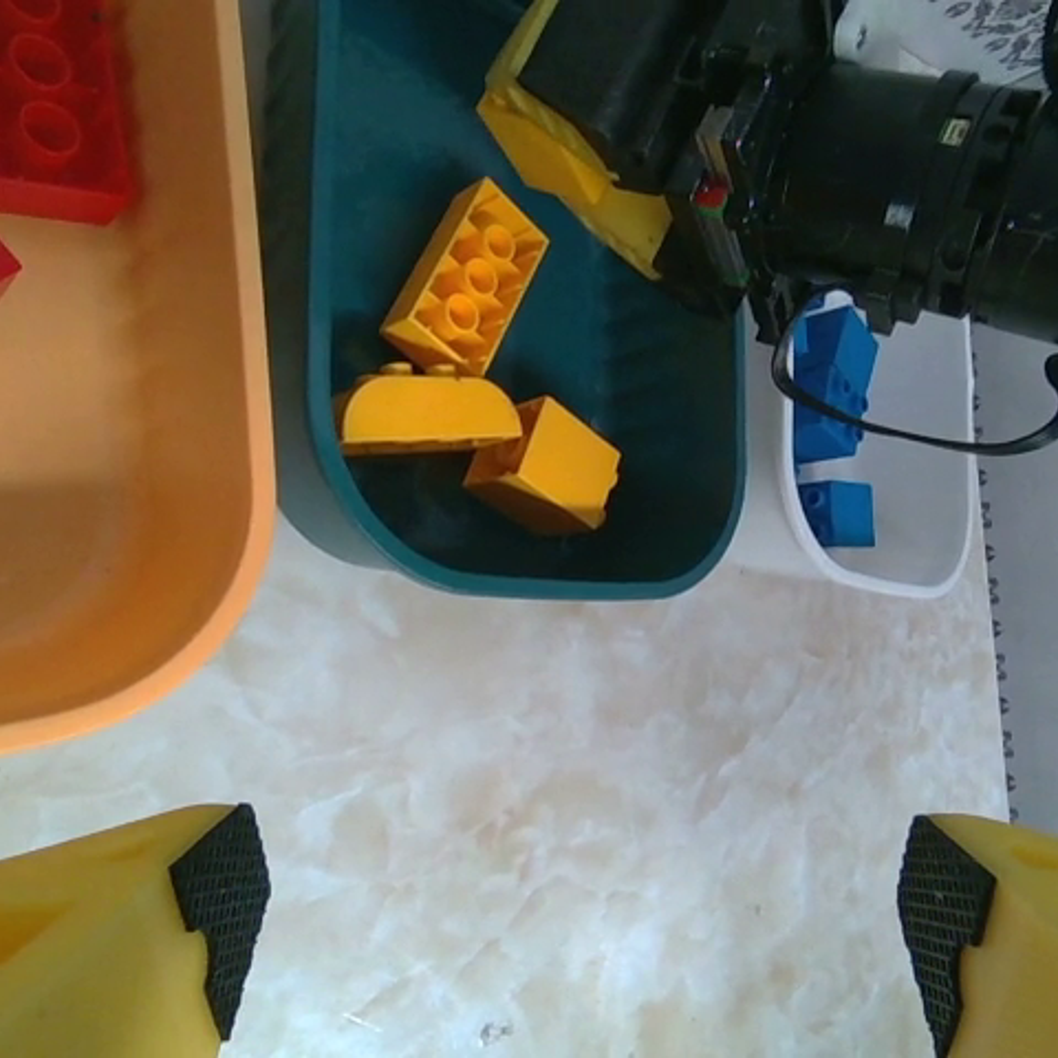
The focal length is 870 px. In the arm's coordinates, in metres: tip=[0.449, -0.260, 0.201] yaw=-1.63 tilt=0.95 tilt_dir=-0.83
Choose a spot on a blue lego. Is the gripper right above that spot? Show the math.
Blue lego: at (838, 508)
Spot straight below the gripper: (92, 747)
Offset right in the image ≈ 0.299 m
Offset up in the image ≈ 0.100 m
Image right, in the arm's axes = (cos(yaw), sin(yaw)) = (cos(-1.63), sin(-1.63)) = (-0.059, -0.998)
Image up, in the arm's axes = (-sin(yaw), cos(yaw)) = (0.998, -0.059)
Move = offset right × image right + offset up × image up = 0.299 × (-0.059, -0.998) + 0.100 × (0.998, -0.059) = (0.082, -0.304) m
New position = tip + move = (0.449, -0.260) + (0.082, -0.304) = (0.531, -0.564) m
Length of the move = √(0.082² + (-0.304)²) = 0.315 m
Lined up (within 0.02 m)? 0.315 ≥ 0.02, so no
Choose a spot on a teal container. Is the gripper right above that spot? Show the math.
Teal container: at (378, 137)
Spot straight below the gripper: (92, 747)
Offset right in the image ≈ 0.067 m
Offset up in the image ≈ 0.199 m
Image right, in the arm's axes = (cos(yaw), sin(yaw)) = (cos(-1.63), sin(-1.63)) = (-0.059, -0.998)
Image up, in the arm's axes = (-sin(yaw), cos(yaw)) = (0.998, -0.059)
Move = offset right × image right + offset up × image up = 0.067 × (-0.059, -0.998) + 0.199 × (0.998, -0.059) = (0.195, -0.079) m
New position = tip + move = (0.449, -0.260) + (0.195, -0.079) = (0.644, -0.339) m
Length of the move = √(0.195² + (-0.079)²) = 0.210 m
Lined up (within 0.02 m)? 0.210 ≥ 0.02, so no
